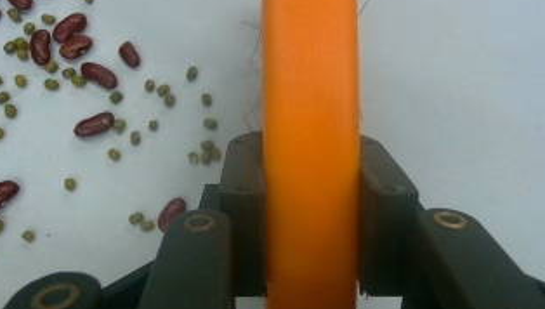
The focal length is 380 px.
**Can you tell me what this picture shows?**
A dark gripper holds a long orange object with thin bristles poking out beside it, next to scattered red and green beans.

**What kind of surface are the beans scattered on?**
They are lying on a plain, smooth white surface.

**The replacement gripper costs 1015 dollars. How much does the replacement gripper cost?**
The replacement gripper costs 1015 dollars.

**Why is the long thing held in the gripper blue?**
It's actually orange, not blue.

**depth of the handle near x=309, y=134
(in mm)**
Maybe 74 mm.

